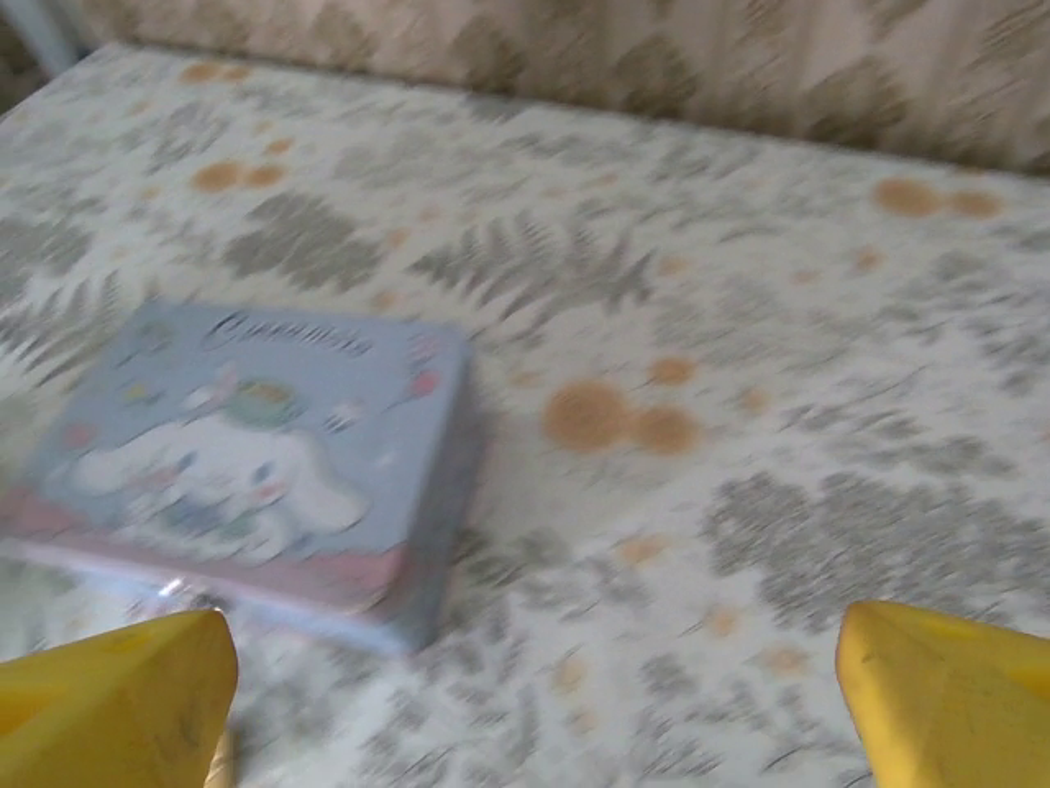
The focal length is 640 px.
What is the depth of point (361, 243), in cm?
43.9
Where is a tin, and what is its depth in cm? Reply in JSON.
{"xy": [245, 468], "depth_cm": 25.4}
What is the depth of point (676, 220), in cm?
42.3
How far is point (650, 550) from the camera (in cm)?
29.6
